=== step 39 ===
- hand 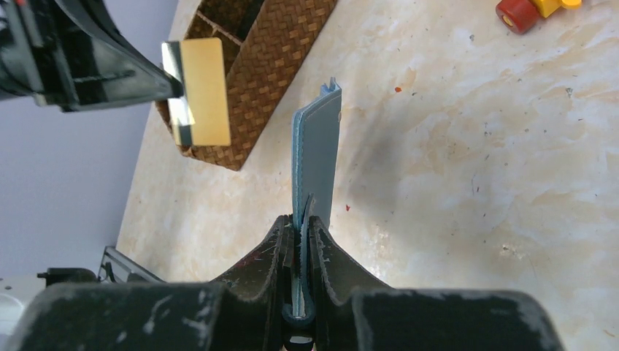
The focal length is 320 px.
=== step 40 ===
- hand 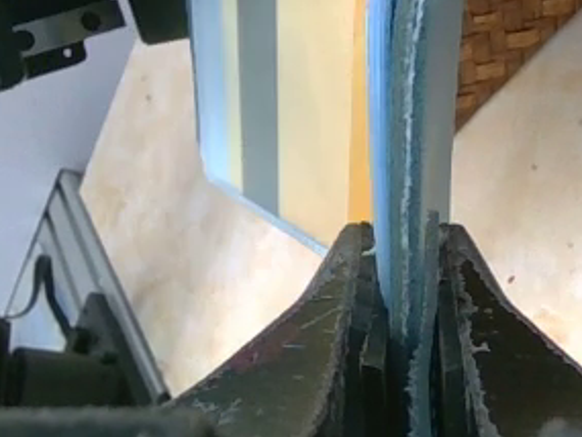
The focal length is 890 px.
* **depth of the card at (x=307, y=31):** 175 millimetres
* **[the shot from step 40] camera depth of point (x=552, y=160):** 305 millimetres
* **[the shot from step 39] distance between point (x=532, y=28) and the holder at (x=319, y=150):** 192 millimetres
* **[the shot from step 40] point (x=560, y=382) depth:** 81 millimetres
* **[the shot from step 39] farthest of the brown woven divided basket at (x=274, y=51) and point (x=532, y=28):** The brown woven divided basket at (x=274, y=51)
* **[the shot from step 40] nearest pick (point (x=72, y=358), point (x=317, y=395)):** Point (x=317, y=395)
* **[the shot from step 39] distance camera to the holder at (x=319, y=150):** 153 millimetres
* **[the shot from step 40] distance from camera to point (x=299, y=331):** 98 millimetres
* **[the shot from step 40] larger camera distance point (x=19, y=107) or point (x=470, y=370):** Point (x=19, y=107)
